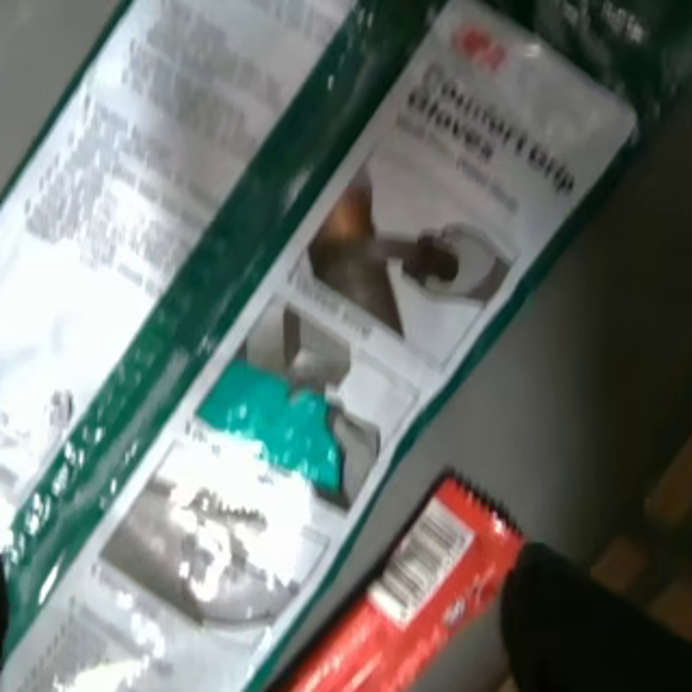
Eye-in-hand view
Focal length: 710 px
- Relative to the gripper, how far over to the left or right is the red packet located at (x=453, y=559)?
- Right 5.8 centimeters
- How much approach distance remains between the fingertips and the red packet located at (x=453, y=559)?
- 7.8 centimeters
